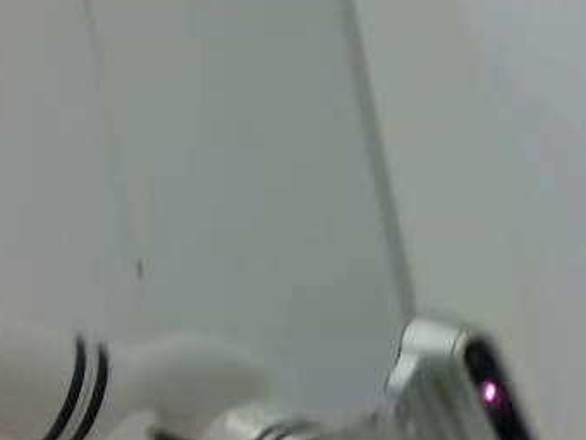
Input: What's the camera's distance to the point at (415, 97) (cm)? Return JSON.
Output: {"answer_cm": 135.2}
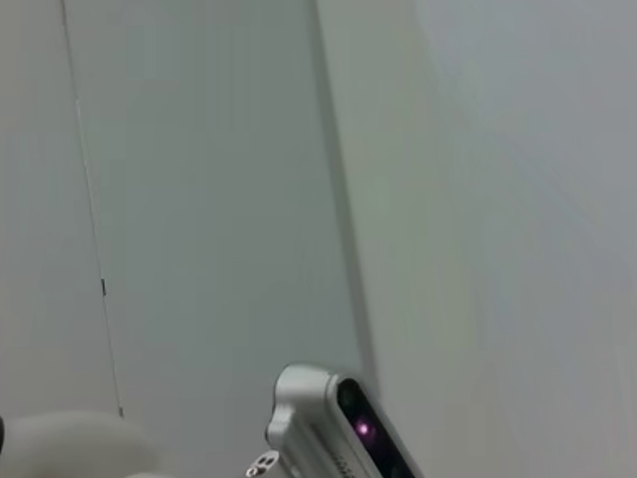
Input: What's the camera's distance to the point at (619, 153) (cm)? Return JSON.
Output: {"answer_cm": 77.7}
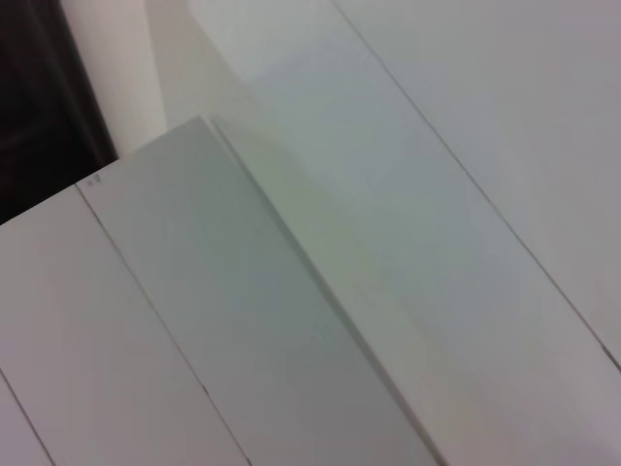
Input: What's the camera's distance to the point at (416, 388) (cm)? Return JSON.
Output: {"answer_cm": 122.5}
